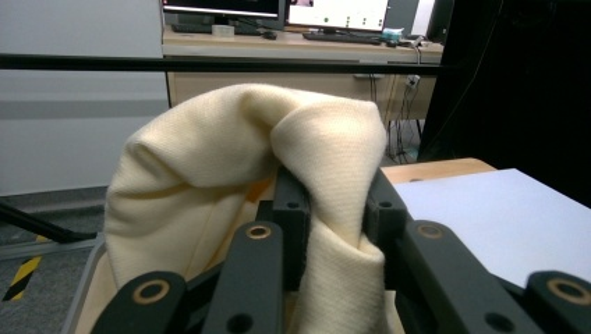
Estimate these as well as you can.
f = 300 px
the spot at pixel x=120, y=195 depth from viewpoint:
10.0 centimetres
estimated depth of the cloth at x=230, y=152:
10.3 centimetres
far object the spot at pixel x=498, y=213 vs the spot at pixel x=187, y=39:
The spot at pixel x=187, y=39
